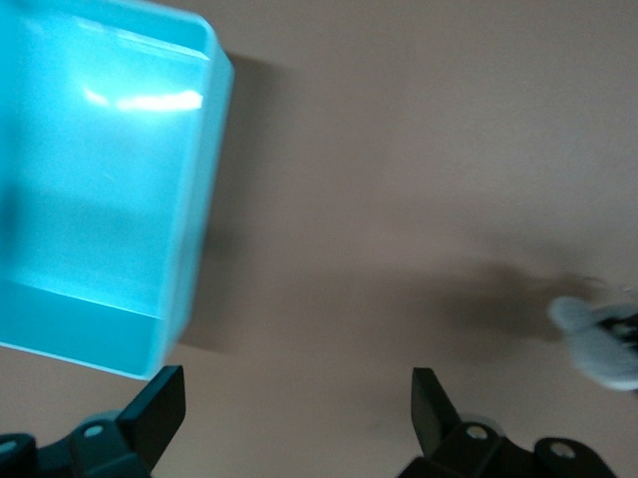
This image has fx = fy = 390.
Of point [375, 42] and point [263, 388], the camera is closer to point [375, 42].
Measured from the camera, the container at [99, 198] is forty-three centimetres away.
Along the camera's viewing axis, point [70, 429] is fifty centimetres out.
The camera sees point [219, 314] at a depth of forty-six centimetres.
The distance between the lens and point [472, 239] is forty-three centimetres.
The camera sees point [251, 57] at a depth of thirty-nine centimetres.
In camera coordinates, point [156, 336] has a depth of forty-three centimetres.
